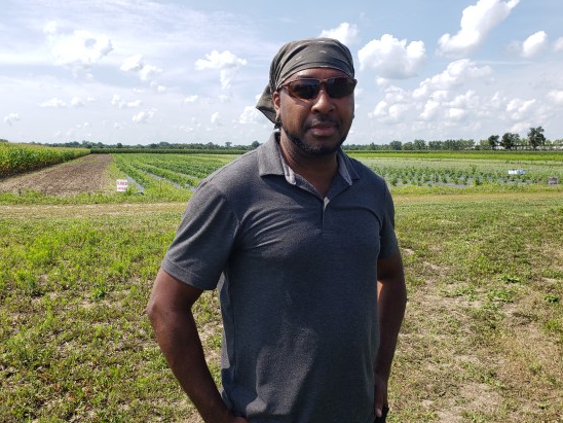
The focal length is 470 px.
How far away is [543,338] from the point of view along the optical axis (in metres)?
5.38

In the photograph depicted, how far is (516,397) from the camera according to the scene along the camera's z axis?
425 centimetres

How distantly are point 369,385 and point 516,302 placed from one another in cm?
558

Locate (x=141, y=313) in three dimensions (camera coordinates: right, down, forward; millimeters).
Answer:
(-1816, 1316, 6063)

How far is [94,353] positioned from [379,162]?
60.9 meters

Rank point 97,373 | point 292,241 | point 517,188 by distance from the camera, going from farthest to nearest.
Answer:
point 517,188 > point 97,373 > point 292,241

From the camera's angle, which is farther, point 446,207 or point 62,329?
point 446,207

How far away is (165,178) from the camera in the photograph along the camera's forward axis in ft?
106

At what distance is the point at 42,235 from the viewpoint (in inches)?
398

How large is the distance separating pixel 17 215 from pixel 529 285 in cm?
1322

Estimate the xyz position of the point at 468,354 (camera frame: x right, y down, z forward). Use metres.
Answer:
(2.03, 1.55, 5.08)

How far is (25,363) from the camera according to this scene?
4729 millimetres

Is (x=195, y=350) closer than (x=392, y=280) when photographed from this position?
Yes

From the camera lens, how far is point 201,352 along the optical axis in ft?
5.69

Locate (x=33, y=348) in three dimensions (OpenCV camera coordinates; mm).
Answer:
(-2637, 1451, 4986)

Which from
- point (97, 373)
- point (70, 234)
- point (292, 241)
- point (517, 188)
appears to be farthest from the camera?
point (517, 188)

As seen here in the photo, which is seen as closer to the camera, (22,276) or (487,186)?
(22,276)

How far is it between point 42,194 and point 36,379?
56.8 feet

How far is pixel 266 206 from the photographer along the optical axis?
1605 millimetres

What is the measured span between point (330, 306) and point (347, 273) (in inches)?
5.1

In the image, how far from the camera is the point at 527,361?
4.84m

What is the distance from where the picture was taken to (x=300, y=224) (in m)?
1.60

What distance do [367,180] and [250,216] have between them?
580 millimetres
